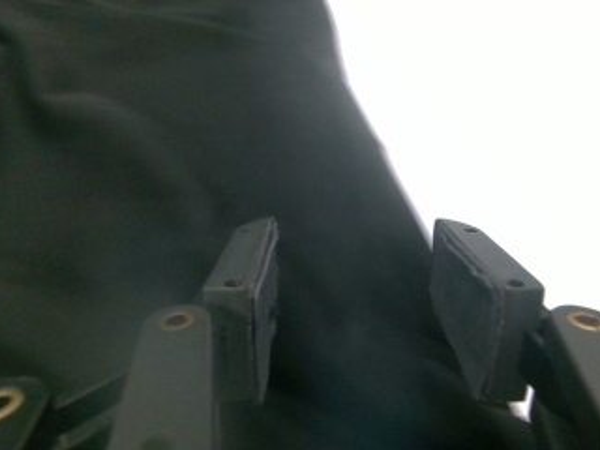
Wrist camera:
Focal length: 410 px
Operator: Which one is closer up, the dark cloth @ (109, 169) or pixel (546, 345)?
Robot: pixel (546, 345)
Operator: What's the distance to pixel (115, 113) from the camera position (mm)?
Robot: approximately 179 mm
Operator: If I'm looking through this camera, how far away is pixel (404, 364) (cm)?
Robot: approximately 10.3 cm
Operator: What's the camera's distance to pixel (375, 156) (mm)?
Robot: approximately 159 mm
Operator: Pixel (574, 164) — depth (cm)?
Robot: approximately 15.8 cm
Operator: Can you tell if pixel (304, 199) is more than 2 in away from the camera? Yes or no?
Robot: yes
